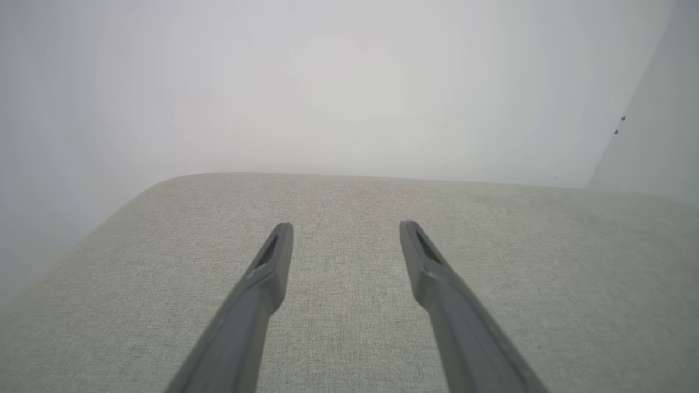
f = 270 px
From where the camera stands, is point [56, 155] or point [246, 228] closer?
Point [246, 228]
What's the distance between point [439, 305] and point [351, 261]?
225 mm
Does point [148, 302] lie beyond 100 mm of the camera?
Yes
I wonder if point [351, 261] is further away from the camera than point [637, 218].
No
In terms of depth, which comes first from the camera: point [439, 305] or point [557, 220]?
Point [439, 305]
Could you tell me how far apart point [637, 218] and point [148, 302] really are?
658 mm
